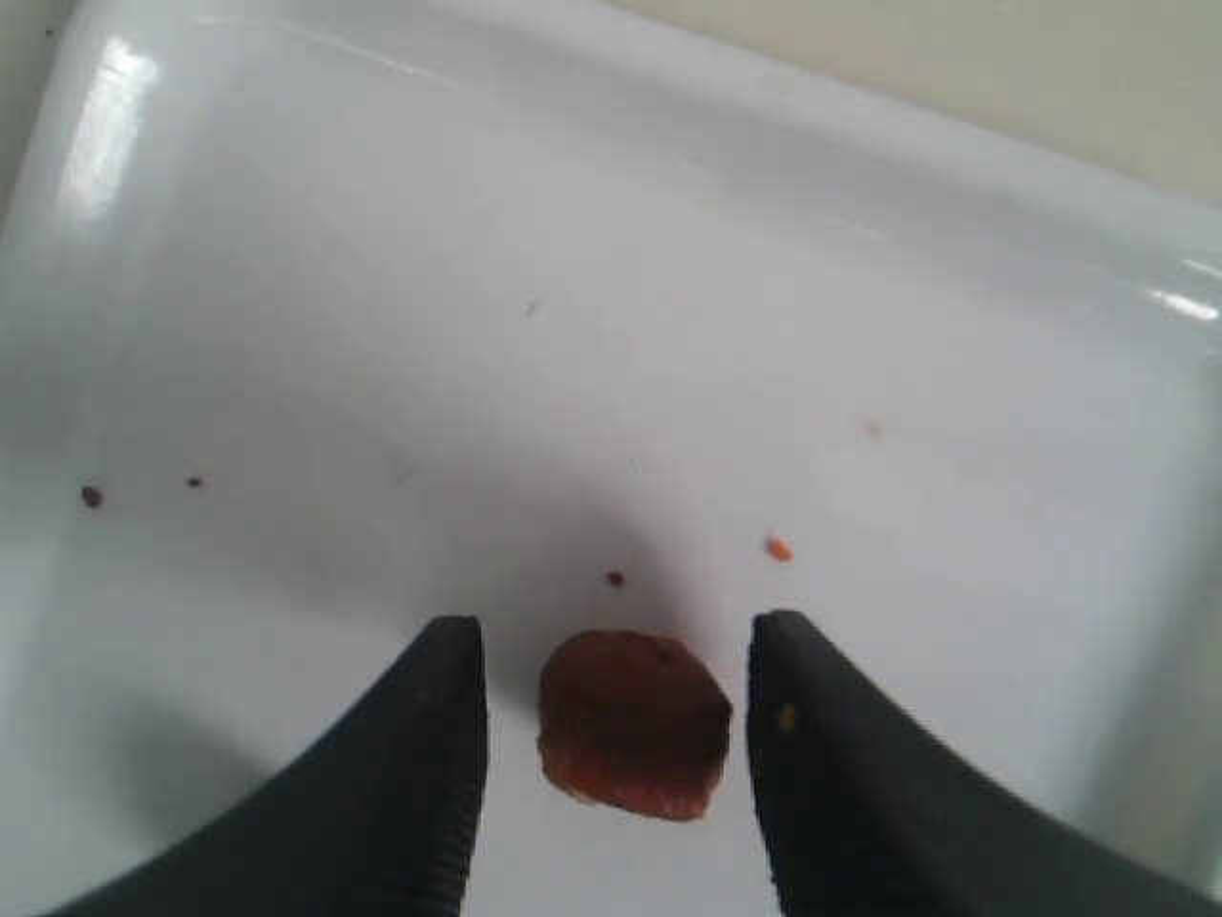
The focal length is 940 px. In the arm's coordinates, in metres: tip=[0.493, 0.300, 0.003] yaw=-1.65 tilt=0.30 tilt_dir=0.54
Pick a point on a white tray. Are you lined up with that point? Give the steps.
White tray: pixel (503, 300)
Spot straight below the gripper: (619, 684)
Offset right in the picture ~ -0.022 m
Offset up in the picture ~ 0.048 m
Picture right, in the arm's axes = (cos(yaw), sin(yaw)) = (cos(-1.65), sin(-1.65)) = (-0.079, -0.997)
Picture up, in the arm's axes = (-sin(yaw), cos(yaw)) = (0.997, -0.079)
Move = offset right * picture right + offset up * picture up = -0.022 * (-0.079, -0.997) + 0.048 * (0.997, -0.079) = (0.050, 0.018) m
Goal = tip + move = (0.493, 0.300) + (0.050, 0.018) = (0.543, 0.318) m
Distance to move = sqrt(0.050**2 + 0.018**2) = 0.053 m
Lined up (within 0.02 m)? 0.053 >= 0.02, so no
